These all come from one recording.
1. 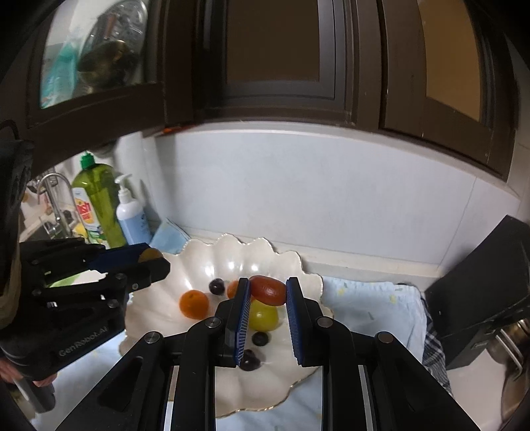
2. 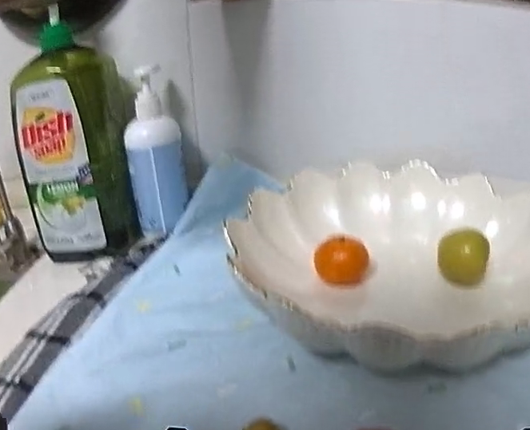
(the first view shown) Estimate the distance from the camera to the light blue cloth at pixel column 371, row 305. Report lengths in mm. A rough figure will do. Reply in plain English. The camera sees the light blue cloth at pixel column 371, row 305 at a depth of 285 mm.
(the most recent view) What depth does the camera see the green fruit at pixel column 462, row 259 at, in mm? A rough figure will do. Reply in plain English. The camera sees the green fruit at pixel column 462, row 259 at a depth of 379 mm.
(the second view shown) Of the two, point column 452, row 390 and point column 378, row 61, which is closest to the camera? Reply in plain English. Out of point column 452, row 390 and point column 378, row 61, closest to the camera is point column 452, row 390.
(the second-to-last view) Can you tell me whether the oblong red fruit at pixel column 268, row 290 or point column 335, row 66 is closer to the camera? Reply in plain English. Between the oblong red fruit at pixel column 268, row 290 and point column 335, row 66, the one more in the foreground is the oblong red fruit at pixel column 268, row 290.
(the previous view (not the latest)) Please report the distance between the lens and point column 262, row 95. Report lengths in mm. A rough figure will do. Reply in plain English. Along the camera's viewing axis, point column 262, row 95 is 354 mm out.
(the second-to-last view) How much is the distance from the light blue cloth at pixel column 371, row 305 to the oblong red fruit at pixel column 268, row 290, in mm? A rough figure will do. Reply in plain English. Measured point to point, the light blue cloth at pixel column 371, row 305 and the oblong red fruit at pixel column 268, row 290 are 255 mm apart.
